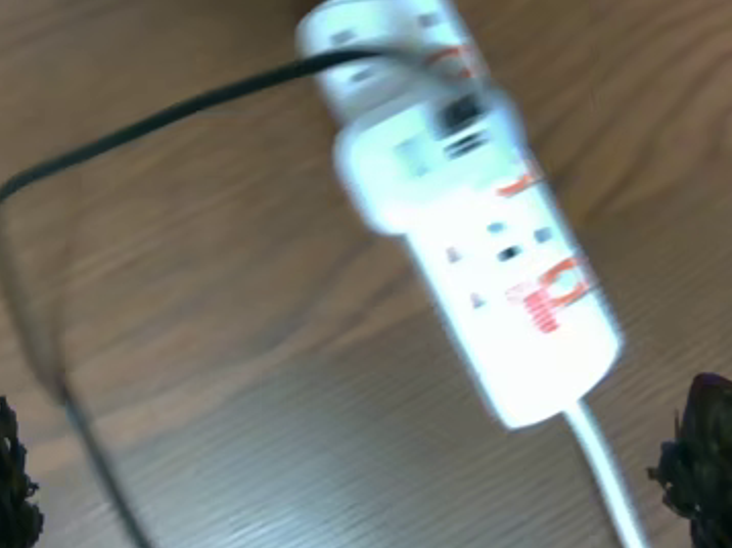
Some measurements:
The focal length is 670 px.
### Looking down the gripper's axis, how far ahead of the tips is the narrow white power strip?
17.3 cm

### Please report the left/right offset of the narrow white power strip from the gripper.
Right by 4.5 cm

